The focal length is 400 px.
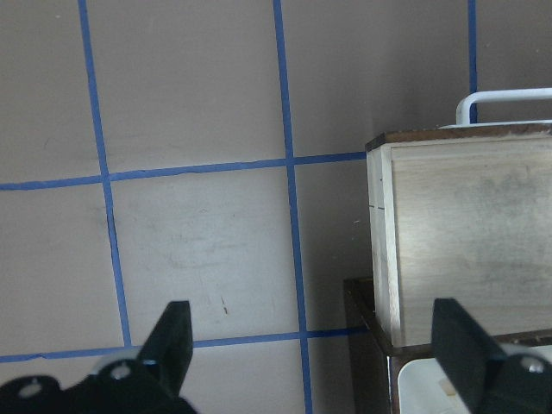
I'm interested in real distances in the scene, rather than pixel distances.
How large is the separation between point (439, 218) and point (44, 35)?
0.520 metres

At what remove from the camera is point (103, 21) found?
50.3 cm

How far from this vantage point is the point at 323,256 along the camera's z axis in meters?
0.528

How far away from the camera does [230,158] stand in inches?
20.37

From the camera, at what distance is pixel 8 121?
1.678 ft

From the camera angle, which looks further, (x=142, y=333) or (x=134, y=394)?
(x=142, y=333)

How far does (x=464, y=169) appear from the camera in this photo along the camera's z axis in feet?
1.248

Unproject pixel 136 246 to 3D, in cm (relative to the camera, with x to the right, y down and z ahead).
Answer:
(-18.5, 4.9, 52.4)

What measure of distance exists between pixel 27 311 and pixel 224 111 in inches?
14.63

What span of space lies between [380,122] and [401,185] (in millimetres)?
165

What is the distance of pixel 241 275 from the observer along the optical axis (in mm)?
528

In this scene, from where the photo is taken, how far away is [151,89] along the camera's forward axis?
0.510 m

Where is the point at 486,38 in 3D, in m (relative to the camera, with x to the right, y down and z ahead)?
(0.269, -0.220, 0.515)

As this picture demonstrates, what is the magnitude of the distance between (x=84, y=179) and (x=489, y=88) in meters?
0.539

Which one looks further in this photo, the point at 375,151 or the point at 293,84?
the point at 293,84

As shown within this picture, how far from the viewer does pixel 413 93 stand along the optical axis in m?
0.515

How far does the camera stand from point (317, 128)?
51.6 cm

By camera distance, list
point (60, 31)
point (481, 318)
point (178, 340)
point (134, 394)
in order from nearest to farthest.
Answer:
point (134, 394) → point (178, 340) → point (481, 318) → point (60, 31)

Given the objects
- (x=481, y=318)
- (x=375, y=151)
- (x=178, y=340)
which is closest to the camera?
(x=178, y=340)

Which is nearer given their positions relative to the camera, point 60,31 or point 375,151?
point 375,151

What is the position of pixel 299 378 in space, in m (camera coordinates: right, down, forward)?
(0.029, 0.228, 0.537)

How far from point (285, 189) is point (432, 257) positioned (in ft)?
0.674

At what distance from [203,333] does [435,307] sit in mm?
441
